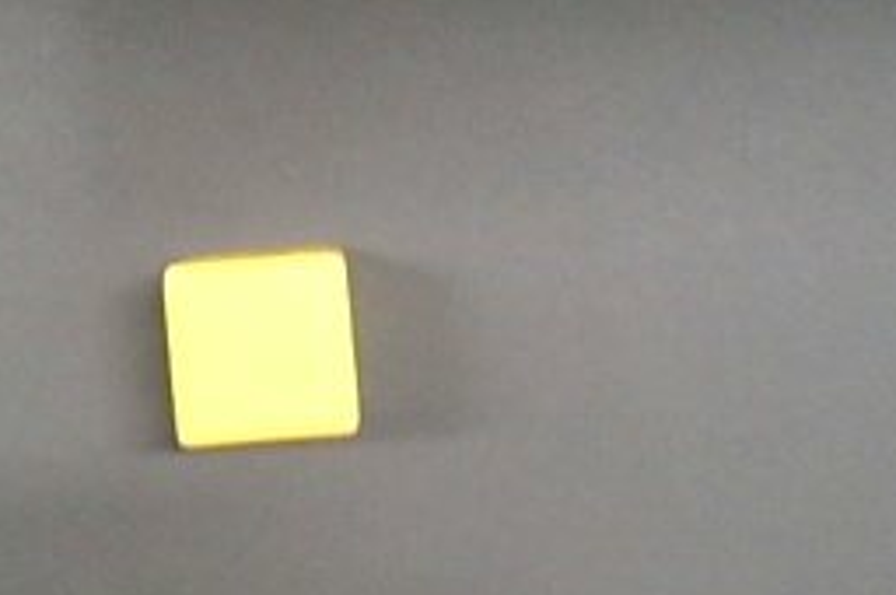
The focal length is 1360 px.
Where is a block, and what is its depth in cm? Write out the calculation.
Pixel: (260, 348)
Endpoints: (254, 253), (269, 441)
Span in pixels = √((269 − 254)² + (441 − 253)²) = 189 px
Real span ≈ 5.2 cm
Distance = focal length × real span ÷ span in pixels = 1360 × 5.2 ÷ 189 = 37.4 cm
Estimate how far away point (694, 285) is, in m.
0.42
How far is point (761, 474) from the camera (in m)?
0.42
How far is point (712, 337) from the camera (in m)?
0.42
